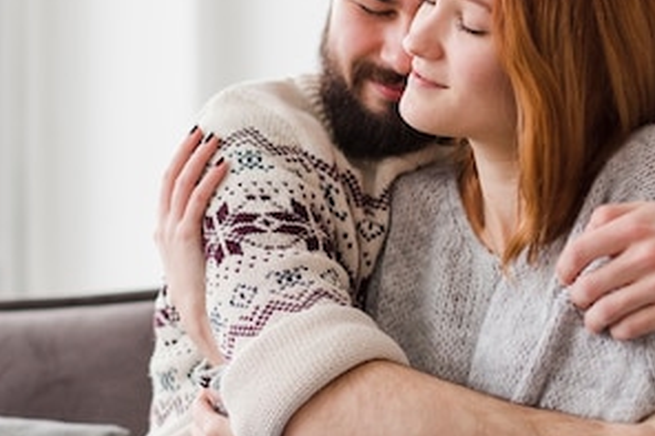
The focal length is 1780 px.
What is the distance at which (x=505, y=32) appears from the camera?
1.52 metres

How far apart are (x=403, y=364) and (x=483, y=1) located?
1.07ft

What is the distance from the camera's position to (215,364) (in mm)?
1757

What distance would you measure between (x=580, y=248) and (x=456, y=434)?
18cm

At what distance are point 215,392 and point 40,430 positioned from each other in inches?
18.7

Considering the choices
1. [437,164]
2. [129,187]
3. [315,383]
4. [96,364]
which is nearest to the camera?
[315,383]

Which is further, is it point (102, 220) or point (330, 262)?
point (102, 220)

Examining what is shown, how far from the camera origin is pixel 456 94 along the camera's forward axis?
61.5 inches

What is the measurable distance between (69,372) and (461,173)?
2.35 ft

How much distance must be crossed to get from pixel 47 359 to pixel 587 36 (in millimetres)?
1000

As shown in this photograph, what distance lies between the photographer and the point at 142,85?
366 centimetres

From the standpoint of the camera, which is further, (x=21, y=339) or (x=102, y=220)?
(x=102, y=220)

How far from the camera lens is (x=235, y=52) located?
3658mm

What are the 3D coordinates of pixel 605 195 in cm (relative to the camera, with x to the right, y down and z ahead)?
(24, -2, 152)

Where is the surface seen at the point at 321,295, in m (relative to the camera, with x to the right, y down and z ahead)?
(0.00, 0.07, 1.56)

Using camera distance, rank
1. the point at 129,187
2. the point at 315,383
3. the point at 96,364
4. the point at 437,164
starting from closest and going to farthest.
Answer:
1. the point at 315,383
2. the point at 437,164
3. the point at 96,364
4. the point at 129,187

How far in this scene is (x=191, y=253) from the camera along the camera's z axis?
1.72 m

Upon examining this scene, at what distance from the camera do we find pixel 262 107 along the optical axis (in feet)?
5.73

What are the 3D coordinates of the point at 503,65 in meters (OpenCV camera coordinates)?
(0.15, -0.13, 1.54)

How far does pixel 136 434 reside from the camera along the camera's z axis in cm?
217

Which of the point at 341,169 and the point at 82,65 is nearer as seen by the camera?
the point at 341,169

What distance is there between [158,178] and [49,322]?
1.33 meters

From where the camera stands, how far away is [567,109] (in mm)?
1518
